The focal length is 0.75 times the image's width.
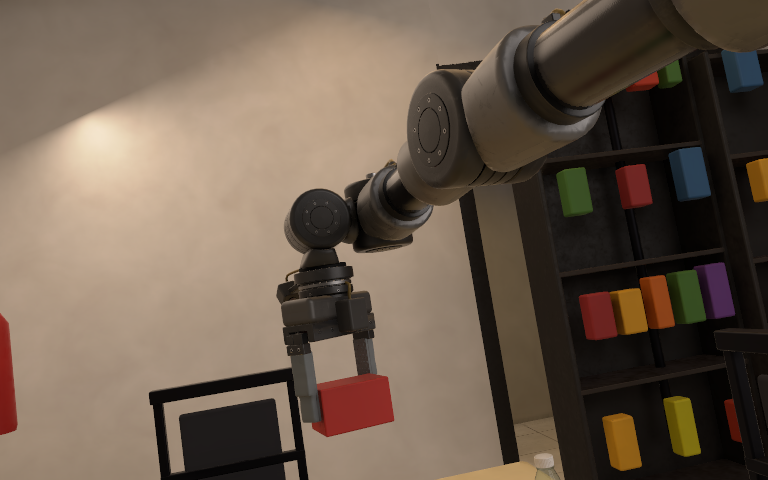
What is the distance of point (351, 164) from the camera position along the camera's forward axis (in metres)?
3.424

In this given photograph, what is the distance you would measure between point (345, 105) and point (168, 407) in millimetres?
1972

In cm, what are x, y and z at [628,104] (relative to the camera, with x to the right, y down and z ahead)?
(136.7, -75.8, 323.4)

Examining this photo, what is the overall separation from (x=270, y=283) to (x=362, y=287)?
523 mm

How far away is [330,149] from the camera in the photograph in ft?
11.205

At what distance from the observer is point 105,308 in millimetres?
3115

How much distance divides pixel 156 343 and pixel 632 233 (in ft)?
8.505

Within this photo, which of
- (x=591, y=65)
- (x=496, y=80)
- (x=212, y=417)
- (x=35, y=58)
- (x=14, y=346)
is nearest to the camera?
(x=591, y=65)

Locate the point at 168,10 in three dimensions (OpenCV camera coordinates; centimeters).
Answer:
(-125.5, -133.7, 336.9)

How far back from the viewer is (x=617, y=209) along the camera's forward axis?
314.3cm

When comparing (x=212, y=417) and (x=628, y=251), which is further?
(x=628, y=251)

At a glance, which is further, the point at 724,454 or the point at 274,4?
the point at 274,4

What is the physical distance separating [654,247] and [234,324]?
7.684ft

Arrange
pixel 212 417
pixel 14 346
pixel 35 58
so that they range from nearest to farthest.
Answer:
pixel 212 417 → pixel 14 346 → pixel 35 58

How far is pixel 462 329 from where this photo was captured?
340.3 centimetres

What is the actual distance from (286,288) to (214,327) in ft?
8.600

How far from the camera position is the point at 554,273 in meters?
2.724

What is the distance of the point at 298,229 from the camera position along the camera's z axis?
64.5 cm

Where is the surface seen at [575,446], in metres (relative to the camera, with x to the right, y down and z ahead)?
(0.910, 0.982, 2.750)

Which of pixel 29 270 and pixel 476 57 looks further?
pixel 476 57

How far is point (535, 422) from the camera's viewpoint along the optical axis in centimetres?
454.9

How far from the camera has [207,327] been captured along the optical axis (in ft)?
10.444

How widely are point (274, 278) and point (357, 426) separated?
2711 mm
